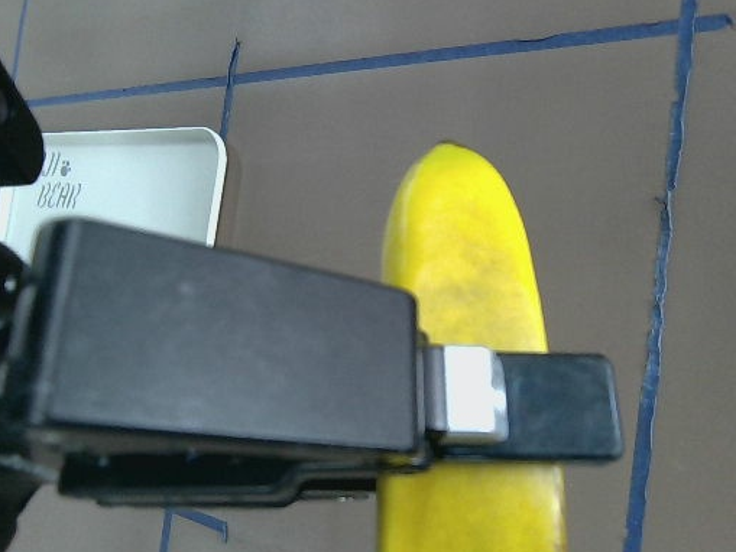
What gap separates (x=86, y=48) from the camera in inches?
30.61

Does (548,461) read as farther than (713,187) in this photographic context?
No

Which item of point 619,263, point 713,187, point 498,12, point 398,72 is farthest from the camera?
point 398,72

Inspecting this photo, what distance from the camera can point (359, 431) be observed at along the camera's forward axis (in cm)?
9.9

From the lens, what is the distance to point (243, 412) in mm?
90

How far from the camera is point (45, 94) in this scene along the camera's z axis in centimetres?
81.5

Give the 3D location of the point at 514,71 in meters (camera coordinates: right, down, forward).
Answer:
(0.103, -0.145, 0.467)

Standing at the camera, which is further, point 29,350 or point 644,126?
point 644,126

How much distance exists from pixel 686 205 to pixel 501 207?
0.30 m

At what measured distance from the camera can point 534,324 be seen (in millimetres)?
134

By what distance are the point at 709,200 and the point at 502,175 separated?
0.13m

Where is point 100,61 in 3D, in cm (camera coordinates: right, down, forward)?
(-30.0, -24.1, 75.8)

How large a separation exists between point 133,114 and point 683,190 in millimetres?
552

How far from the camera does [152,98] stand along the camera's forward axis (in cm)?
69.7

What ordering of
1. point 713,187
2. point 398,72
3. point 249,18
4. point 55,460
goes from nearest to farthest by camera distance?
point 55,460, point 713,187, point 398,72, point 249,18

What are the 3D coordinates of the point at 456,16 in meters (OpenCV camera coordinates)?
(0.066, -0.196, 0.500)

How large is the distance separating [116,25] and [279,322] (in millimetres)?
760

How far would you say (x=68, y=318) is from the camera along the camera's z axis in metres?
0.08

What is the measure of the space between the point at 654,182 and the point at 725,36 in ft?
0.31

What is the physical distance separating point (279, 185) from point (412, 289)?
0.46 meters

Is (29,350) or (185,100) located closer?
(29,350)

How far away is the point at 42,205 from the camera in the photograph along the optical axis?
788 millimetres

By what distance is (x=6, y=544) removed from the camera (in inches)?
5.08
